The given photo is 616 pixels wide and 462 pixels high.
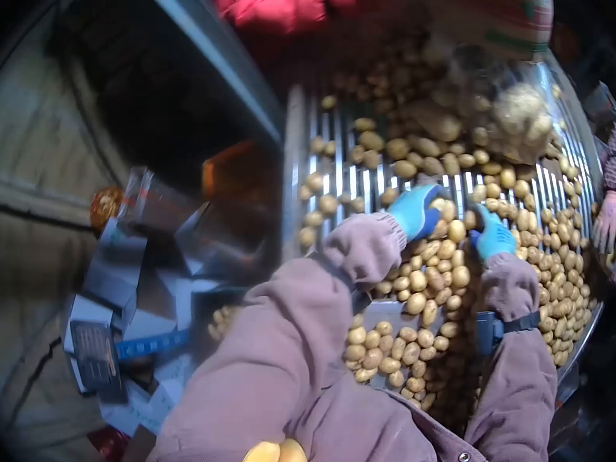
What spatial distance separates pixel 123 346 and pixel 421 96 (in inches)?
45.07

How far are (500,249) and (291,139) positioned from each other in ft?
1.593

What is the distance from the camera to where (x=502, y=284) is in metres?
0.265

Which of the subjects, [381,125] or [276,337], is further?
[381,125]

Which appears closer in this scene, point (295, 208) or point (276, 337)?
point (276, 337)

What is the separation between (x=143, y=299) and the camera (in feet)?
3.428

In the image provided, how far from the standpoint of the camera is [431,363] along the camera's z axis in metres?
0.412

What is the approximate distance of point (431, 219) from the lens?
34.7cm

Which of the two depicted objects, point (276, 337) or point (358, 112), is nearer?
point (276, 337)

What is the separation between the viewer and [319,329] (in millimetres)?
265

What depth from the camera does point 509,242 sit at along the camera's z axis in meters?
0.337

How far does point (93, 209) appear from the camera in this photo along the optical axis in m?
1.039

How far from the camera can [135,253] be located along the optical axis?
3.385 feet

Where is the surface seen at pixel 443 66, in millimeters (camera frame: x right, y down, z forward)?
(280, -342, 350)

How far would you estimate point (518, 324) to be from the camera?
0.233 meters

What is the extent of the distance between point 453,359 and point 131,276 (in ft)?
4.398

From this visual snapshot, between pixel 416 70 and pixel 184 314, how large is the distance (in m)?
1.429

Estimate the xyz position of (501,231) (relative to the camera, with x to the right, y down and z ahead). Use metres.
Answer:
(0.355, -0.001, 0.337)

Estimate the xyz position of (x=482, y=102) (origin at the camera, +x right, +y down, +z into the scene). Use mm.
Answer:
(335, -251, 321)

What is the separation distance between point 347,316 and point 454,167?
1.308 feet

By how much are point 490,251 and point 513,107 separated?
276mm
